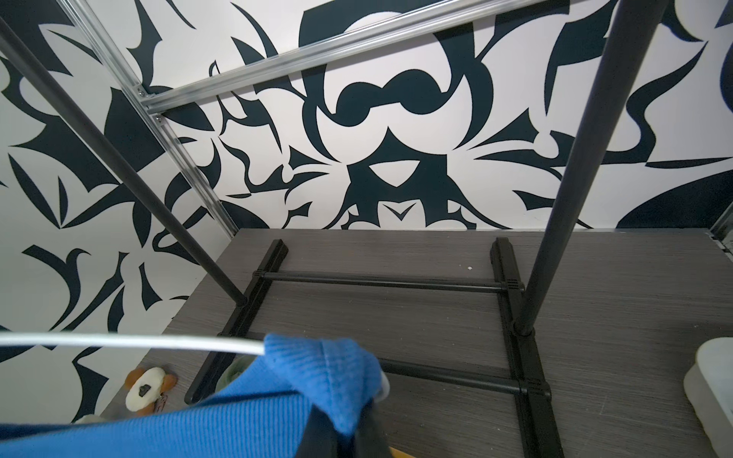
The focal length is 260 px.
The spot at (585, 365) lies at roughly 37 centimeters from the camera.
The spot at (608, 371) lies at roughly 36 centimeters from the camera.
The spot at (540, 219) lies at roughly 56 centimeters from the camera.
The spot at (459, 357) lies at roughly 42 centimeters from the camera.
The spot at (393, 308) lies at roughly 52 centimeters from the camera.
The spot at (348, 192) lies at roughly 67 centimeters from the camera.
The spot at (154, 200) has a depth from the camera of 41 centimeters.
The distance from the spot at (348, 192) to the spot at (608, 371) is 56 centimeters.
